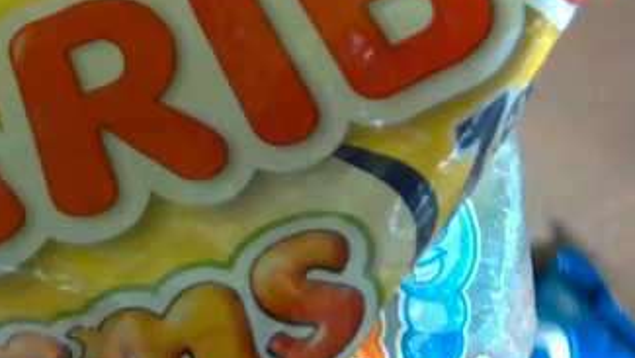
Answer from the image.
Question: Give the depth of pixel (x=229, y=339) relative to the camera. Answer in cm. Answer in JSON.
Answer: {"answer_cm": 6.9}

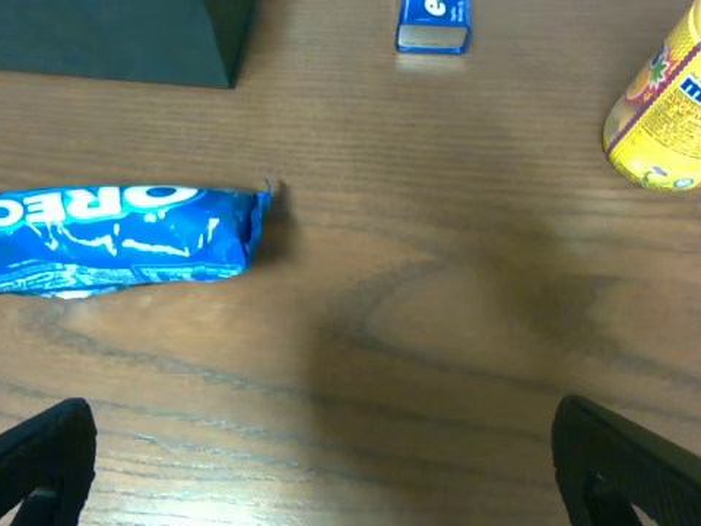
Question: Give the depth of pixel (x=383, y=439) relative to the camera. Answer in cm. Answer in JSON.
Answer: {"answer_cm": 19.2}

